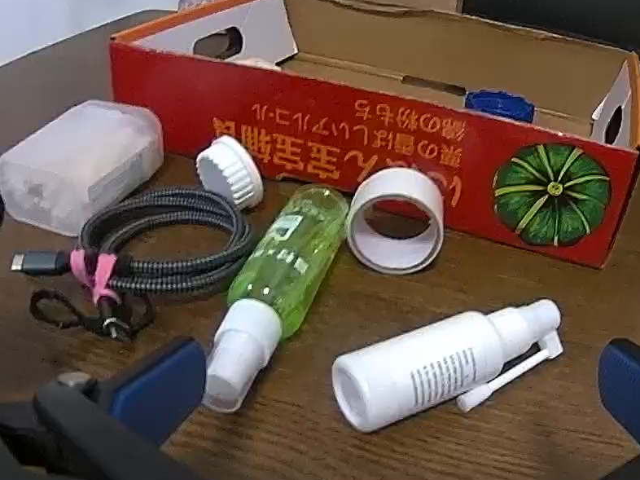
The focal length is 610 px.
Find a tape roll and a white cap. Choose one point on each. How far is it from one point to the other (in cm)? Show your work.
Tape roll: at (396, 222), depth: about 31.9 cm
White cap: at (230, 168), depth: about 29.7 cm
Gap in the image plane: about 8.8 cm
Depth gap = 31.9 - 29.7 = 2.2 cm
Total distance = sqrt(gap in the image plane^2 + depth gap^2) = sqrt(8.8^2 + 2.2^2) = 9.1 cm
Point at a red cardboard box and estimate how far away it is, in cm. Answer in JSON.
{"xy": [403, 149], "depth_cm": 31.2}
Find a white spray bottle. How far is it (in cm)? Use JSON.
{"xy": [444, 365], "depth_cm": 20.4}
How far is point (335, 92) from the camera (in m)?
0.308
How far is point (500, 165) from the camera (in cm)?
29.8
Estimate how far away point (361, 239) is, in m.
0.286
